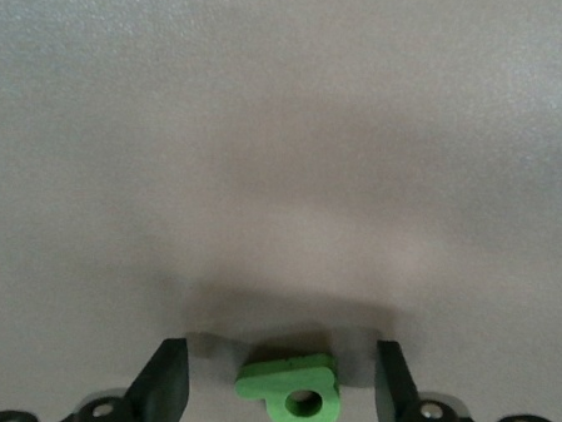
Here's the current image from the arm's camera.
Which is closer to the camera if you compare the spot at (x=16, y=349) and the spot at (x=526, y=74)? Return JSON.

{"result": "spot at (x=526, y=74)"}

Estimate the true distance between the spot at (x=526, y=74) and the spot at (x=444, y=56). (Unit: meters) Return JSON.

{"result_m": 0.023}

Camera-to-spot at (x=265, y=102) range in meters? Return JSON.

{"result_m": 0.137}

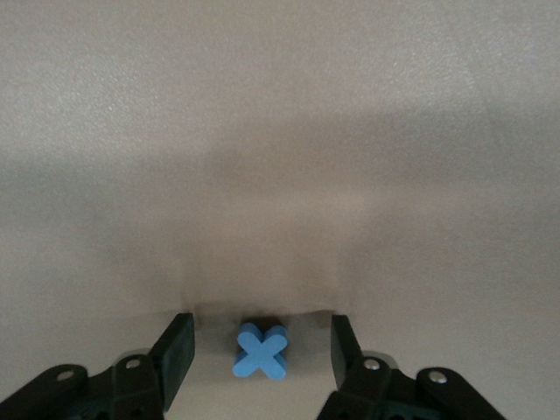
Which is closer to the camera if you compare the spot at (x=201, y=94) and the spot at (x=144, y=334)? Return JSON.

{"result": "spot at (x=201, y=94)"}

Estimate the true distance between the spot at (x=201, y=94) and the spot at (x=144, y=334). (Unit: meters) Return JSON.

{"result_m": 0.111}

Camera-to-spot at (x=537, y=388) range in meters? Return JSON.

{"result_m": 0.166}

